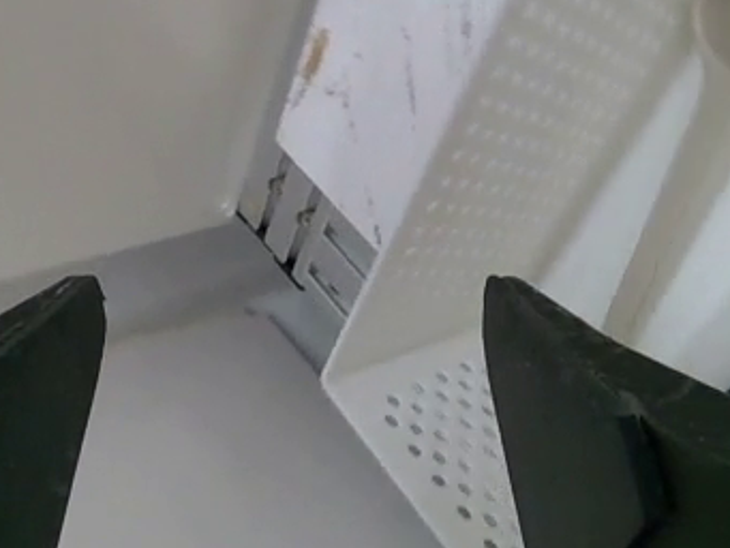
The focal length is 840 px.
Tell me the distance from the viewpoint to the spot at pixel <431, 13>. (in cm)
33.6

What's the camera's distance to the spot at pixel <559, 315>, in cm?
12.1

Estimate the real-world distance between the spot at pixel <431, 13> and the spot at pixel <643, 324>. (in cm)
14.6

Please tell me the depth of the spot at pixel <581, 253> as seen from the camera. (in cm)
30.4

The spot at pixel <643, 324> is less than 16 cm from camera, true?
no

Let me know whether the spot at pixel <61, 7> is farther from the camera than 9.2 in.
yes

